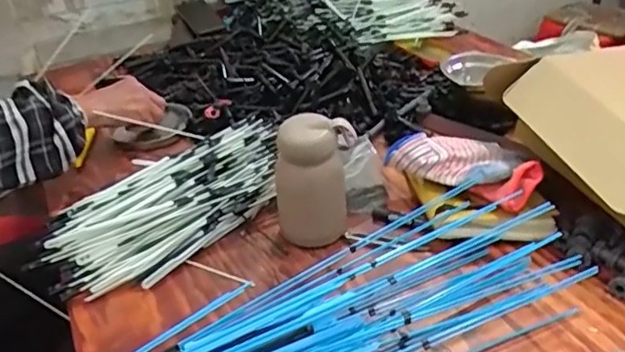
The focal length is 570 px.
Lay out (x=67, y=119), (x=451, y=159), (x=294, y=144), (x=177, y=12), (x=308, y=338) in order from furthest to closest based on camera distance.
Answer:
(x=177, y=12), (x=67, y=119), (x=451, y=159), (x=294, y=144), (x=308, y=338)

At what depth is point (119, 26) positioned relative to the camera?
4.597 feet

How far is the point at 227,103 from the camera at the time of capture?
0.930 meters

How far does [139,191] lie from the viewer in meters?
0.684

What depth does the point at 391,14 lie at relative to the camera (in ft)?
3.989

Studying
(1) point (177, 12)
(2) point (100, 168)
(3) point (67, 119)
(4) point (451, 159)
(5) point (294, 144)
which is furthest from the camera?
(1) point (177, 12)

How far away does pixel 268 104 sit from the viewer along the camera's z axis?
90.3cm

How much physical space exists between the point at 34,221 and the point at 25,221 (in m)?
0.022

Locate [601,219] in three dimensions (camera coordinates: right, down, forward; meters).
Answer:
(0.332, 0.050, 0.656)

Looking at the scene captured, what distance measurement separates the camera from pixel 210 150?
0.735m

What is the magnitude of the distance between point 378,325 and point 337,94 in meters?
0.461

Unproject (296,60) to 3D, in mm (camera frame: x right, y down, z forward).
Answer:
(-27, -194, 956)

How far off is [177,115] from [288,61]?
0.211 meters

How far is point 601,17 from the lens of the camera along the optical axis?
6.585 ft

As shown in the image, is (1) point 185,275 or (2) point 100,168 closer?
(1) point 185,275

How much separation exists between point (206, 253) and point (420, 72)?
566 millimetres

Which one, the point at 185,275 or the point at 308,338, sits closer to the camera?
the point at 308,338

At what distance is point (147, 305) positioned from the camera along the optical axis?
0.603 meters

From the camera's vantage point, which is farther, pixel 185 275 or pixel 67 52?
pixel 67 52

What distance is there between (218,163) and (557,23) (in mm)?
1615

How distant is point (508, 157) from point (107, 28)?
3.549 feet

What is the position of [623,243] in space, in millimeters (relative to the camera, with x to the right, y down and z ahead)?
(343, 74, 628)

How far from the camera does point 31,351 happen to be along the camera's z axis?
1072 millimetres
